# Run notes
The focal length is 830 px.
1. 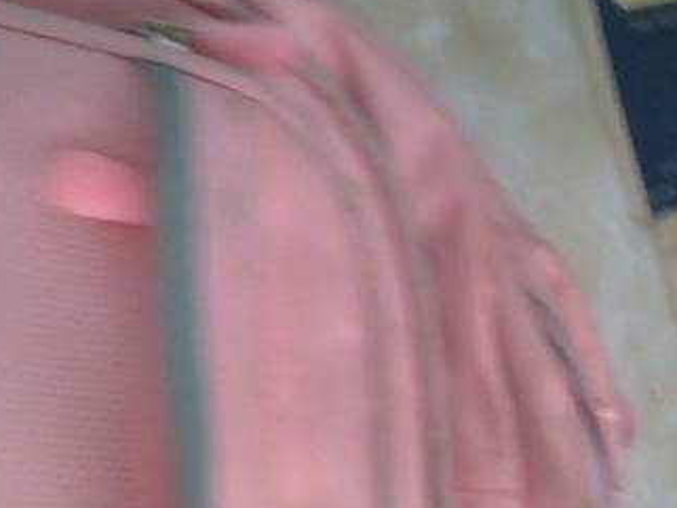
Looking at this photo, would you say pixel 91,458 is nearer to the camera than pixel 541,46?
Yes
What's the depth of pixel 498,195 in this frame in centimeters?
About 24.6 centimeters
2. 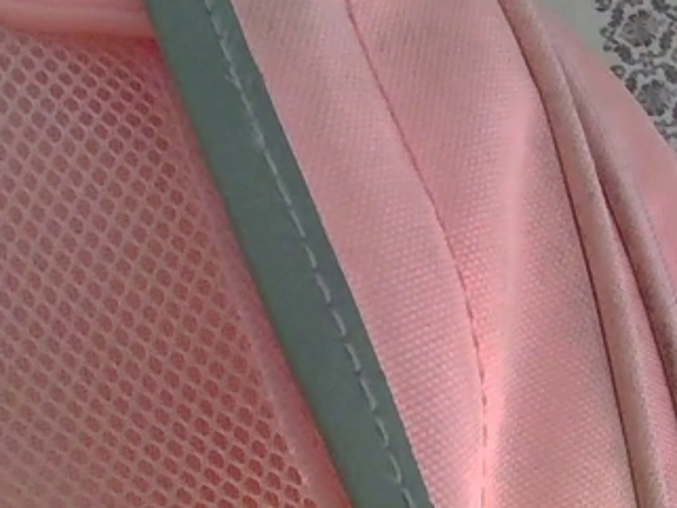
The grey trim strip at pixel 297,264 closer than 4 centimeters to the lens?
No
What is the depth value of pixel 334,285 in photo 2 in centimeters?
About 8.6 centimeters
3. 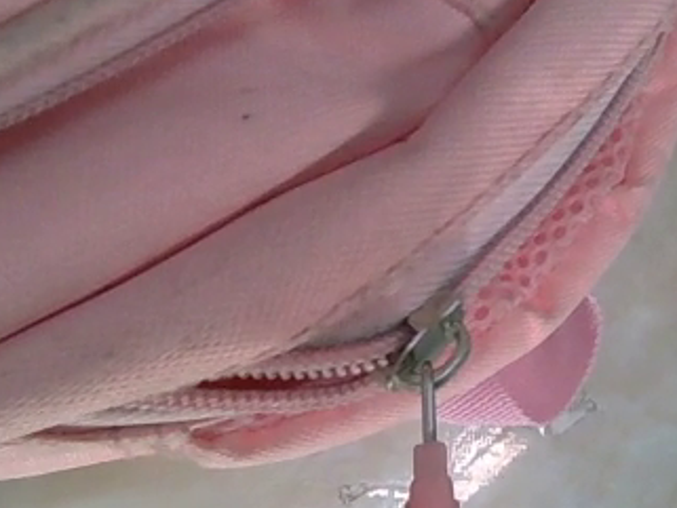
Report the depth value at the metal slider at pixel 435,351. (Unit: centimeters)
About 11.5 centimeters
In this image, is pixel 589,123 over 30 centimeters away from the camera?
No
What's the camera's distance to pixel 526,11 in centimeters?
About 11.9 centimeters
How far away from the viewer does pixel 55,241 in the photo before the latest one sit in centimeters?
About 10.8 centimeters
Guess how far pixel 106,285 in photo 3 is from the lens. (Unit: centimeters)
About 11.7 centimeters
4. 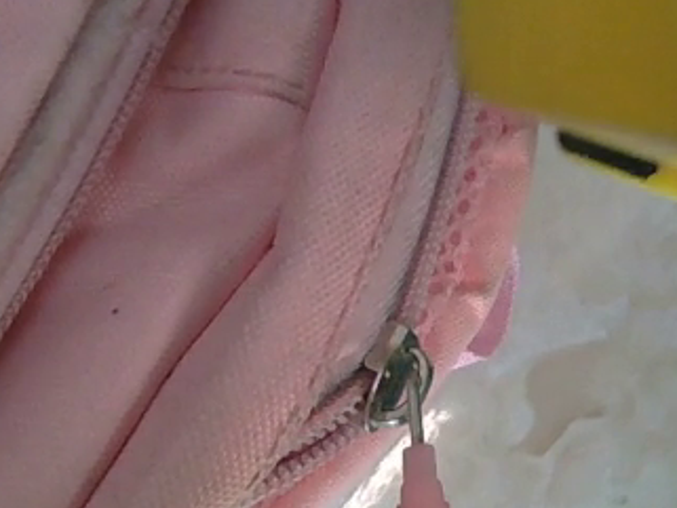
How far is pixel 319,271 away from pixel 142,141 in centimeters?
About 2.8 centimeters
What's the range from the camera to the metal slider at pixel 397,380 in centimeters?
About 9.8 centimeters
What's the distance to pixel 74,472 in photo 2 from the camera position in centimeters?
About 10.7 centimeters
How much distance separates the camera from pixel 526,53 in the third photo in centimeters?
About 11.3 centimeters
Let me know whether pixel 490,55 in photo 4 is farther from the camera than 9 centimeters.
No
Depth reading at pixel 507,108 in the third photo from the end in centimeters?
About 13.6 centimeters
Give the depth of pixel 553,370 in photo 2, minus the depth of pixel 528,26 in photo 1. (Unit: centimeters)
-19.6 centimeters
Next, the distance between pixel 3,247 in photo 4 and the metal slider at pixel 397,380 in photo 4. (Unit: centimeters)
About 4.5 centimeters
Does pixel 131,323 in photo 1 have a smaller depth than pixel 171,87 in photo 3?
No
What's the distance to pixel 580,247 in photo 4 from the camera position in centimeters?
About 25.4 centimeters
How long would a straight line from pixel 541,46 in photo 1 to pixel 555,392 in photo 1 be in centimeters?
About 16.1 centimeters
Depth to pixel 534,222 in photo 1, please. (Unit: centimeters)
About 31.7 centimeters
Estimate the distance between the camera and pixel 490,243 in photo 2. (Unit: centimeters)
About 13.0 centimeters
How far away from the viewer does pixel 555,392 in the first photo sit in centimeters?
About 22.3 centimeters
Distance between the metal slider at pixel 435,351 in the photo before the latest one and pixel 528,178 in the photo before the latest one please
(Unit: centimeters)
About 2.7 centimeters
